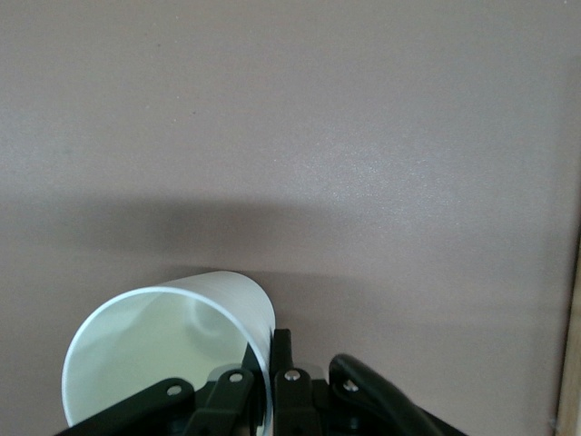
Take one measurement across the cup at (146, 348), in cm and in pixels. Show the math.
True size ≈ 8.0 cm
Edge pixels: (69, 345), (269, 353)
Size in the image = √((269 - 69)² + (353 - 345)²) = 200 px
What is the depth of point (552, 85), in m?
0.196
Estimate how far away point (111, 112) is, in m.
0.196
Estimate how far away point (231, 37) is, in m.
0.195
